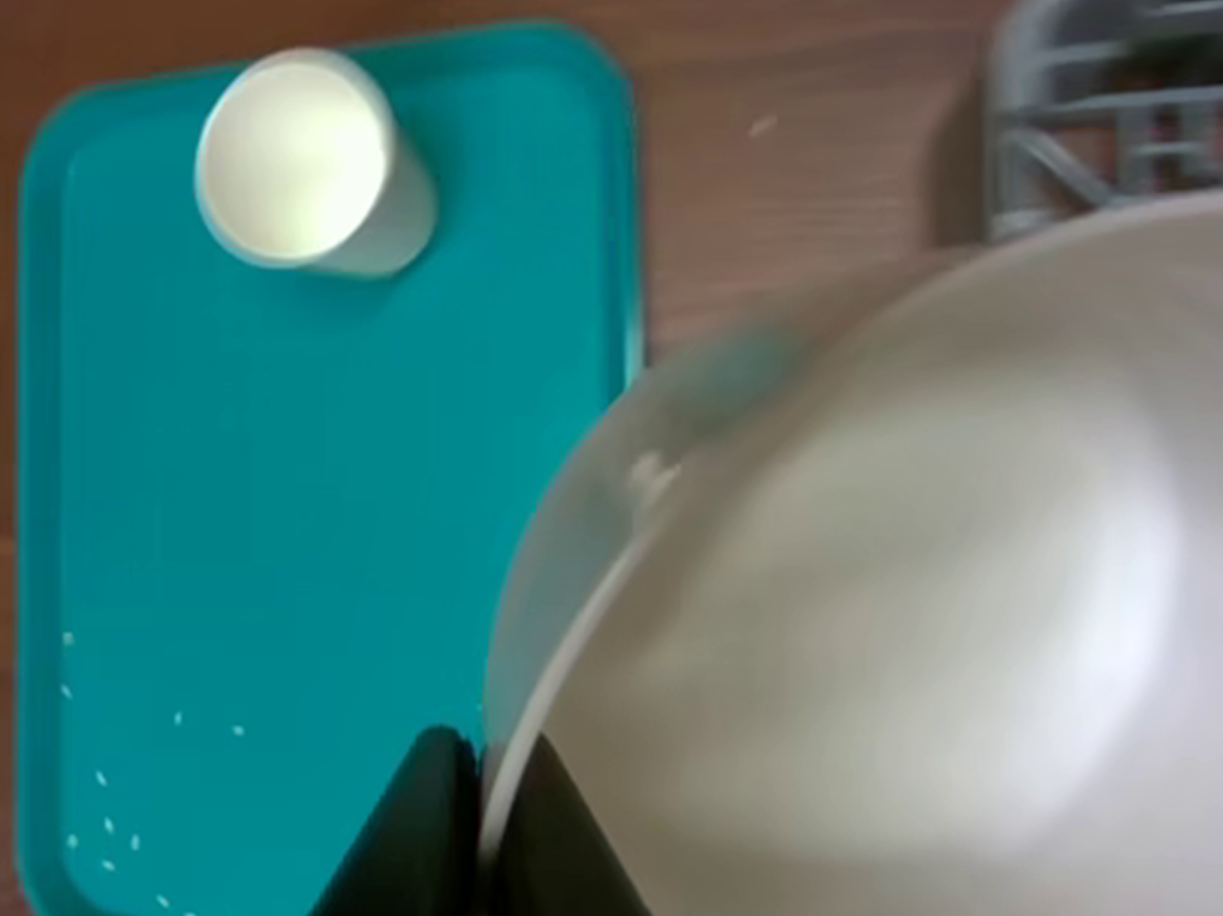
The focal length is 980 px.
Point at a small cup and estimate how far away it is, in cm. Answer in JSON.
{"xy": [311, 176], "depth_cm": 35.3}
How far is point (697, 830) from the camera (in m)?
0.126
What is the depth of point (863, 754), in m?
0.129
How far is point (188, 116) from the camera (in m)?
0.467
